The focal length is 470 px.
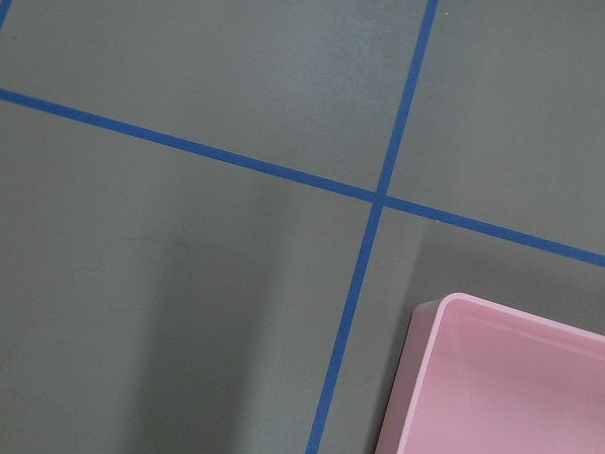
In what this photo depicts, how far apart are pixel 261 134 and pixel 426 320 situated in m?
0.224

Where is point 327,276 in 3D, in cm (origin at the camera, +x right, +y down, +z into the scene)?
(2.3, 4.5, 42.7)

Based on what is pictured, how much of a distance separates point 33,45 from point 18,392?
0.326 m

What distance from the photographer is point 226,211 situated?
17.06 inches

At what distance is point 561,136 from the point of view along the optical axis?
44.5cm

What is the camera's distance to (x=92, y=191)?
0.435m

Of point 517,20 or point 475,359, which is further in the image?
point 517,20

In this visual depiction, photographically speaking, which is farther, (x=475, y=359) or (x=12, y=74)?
(x=12, y=74)

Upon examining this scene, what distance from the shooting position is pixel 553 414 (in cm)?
41.1

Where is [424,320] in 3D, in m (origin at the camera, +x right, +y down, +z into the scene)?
(0.093, 0.071, 0.357)

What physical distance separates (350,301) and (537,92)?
26.9 cm

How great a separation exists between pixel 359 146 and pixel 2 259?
345 millimetres

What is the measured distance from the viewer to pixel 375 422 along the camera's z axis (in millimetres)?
411

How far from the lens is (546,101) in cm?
44.9

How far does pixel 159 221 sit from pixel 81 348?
132 mm

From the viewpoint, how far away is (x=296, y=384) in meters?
0.414

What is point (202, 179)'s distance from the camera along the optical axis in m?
0.437

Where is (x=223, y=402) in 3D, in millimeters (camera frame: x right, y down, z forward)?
(-70, 155, 412)

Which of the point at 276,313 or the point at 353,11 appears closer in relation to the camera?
the point at 276,313

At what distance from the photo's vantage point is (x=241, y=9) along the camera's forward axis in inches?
18.05

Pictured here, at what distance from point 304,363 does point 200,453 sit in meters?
0.119
